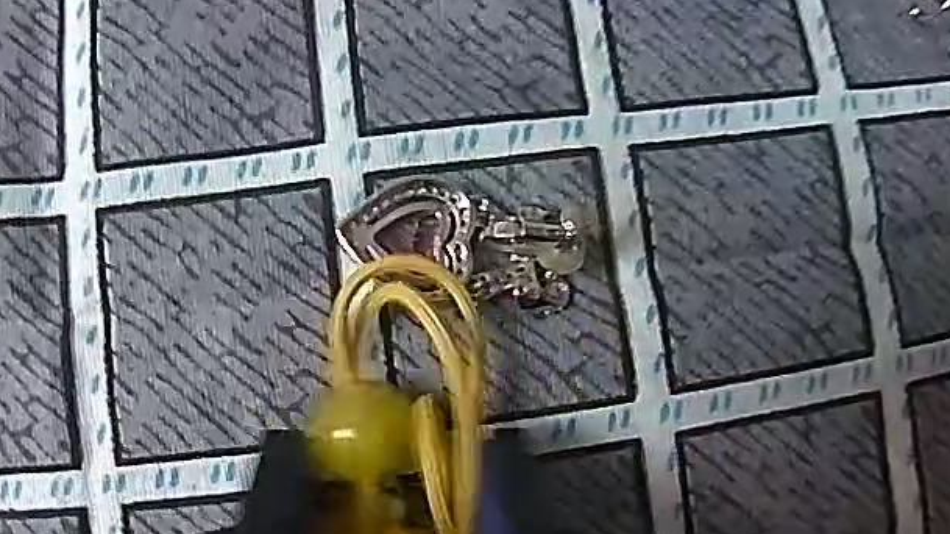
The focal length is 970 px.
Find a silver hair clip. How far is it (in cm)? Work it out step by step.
Position in the image: (518, 253)
Edges: (348, 215), (581, 267)
Size in pixels = √((581 - 348)² + (267 - 215)²) = 239 px
Physical size ≈ 3.2 cm
Depth = focal length · physical size / size in pixels = 970 · 3.2 / 239 = 13.0 cm
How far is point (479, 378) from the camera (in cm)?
11.8
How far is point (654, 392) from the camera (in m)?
0.125
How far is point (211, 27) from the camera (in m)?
0.137
